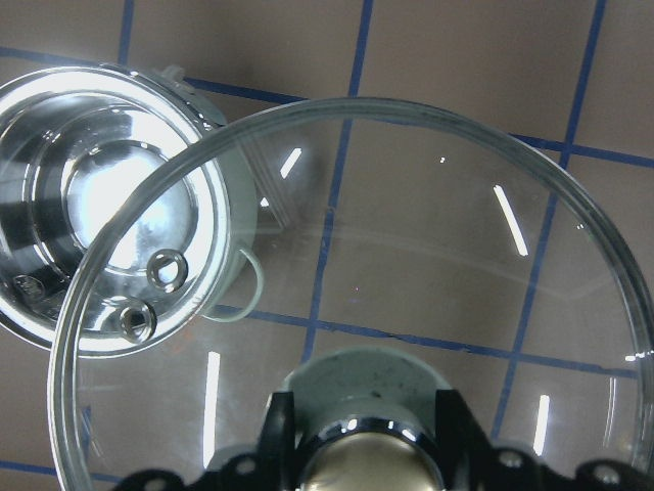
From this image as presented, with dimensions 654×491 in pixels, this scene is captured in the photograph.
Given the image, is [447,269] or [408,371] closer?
[408,371]

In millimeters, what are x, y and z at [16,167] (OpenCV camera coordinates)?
(-283, -67, 421)

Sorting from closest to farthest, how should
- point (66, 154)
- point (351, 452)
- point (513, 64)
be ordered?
point (351, 452) < point (66, 154) < point (513, 64)

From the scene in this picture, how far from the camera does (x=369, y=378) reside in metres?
0.150

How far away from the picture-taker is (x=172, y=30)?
19.03 inches

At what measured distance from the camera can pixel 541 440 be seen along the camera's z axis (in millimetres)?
543

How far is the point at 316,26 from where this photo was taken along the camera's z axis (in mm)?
483

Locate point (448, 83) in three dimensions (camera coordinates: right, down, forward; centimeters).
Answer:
(12.0, -16.6, 49.2)

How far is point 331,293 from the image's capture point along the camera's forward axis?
20.73 inches

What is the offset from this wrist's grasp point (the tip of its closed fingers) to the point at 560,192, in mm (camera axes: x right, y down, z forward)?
(78, -79, 25)

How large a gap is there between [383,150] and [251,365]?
267 mm

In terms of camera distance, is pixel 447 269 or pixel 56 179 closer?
pixel 56 179

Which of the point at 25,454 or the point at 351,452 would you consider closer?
the point at 351,452

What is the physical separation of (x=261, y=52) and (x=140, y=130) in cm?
14.6

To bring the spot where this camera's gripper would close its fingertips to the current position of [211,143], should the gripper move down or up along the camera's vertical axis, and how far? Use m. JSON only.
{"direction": "up", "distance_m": 0.098}

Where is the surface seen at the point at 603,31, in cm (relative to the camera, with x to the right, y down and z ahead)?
(27.8, -21.7, 48.2)

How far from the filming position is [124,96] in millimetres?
375

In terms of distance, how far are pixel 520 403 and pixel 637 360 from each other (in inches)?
15.53

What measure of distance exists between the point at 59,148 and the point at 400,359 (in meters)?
0.429

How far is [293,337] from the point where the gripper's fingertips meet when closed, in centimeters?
38.2

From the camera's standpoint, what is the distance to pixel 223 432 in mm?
507

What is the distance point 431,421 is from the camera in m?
0.143

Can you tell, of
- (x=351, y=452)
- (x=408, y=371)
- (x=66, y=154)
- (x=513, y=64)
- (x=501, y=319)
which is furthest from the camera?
(x=501, y=319)

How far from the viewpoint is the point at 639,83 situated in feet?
1.610

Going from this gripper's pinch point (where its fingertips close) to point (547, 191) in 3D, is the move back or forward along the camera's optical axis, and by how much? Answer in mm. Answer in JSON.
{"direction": "forward", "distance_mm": 28}

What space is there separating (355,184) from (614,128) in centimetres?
28.5

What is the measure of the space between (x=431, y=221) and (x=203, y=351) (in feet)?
0.901
